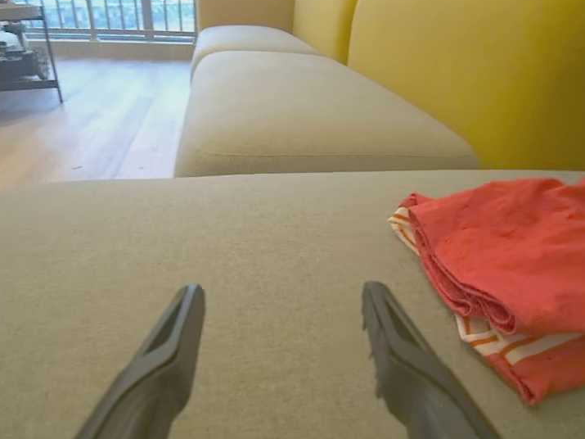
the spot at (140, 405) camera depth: 6.6 centimeters
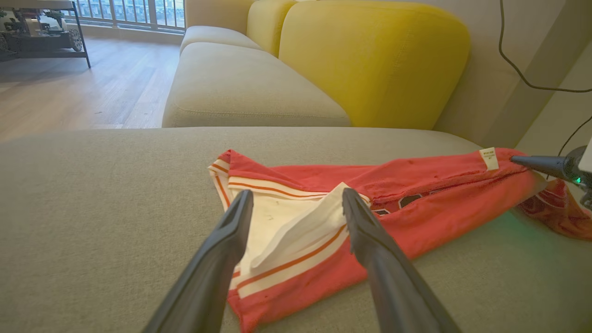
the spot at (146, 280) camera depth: 17.4 centimeters
